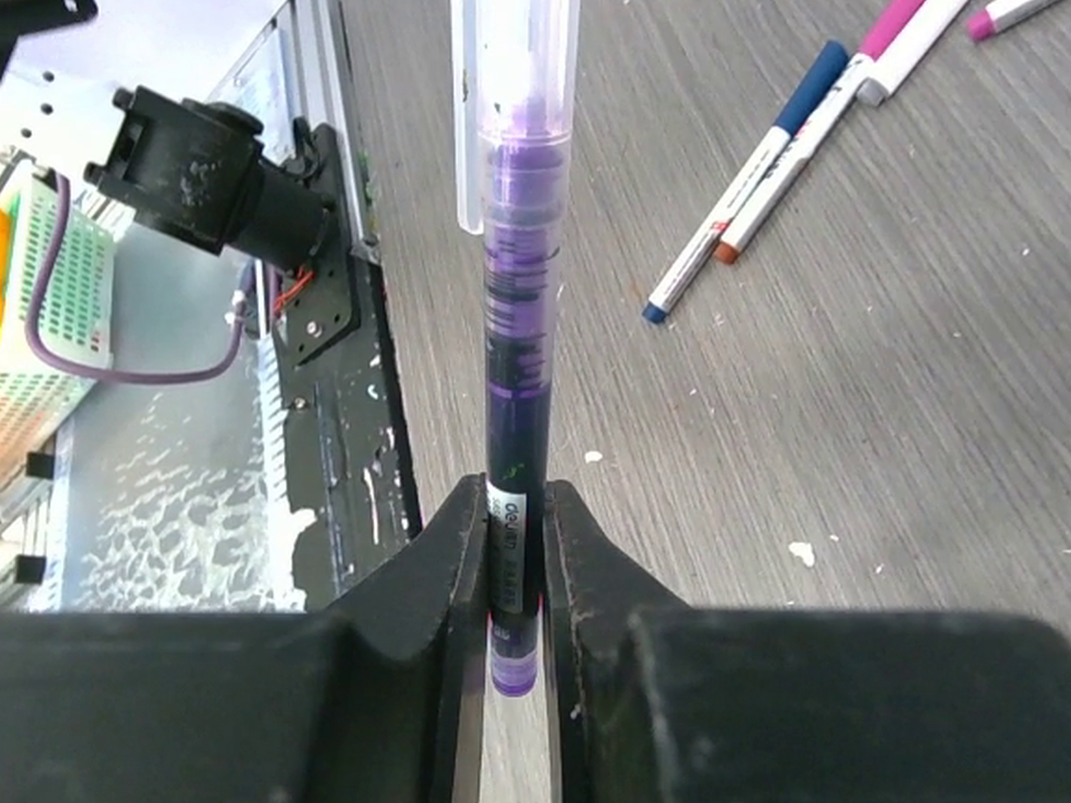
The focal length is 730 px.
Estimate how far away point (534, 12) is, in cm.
7.5
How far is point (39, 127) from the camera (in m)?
0.40
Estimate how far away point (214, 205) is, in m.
0.45
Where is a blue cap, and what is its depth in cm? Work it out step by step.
Position in the image: (832, 58)
Edge pixels: (787, 128), (841, 46)
Size in the image = √((841 - 787)² + (128 - 46)²) = 98 px
Physical size ≈ 3.9 cm
Depth = focal length × physical size / size in the image = 730 × 3.9 / 98 = 29.1 cm
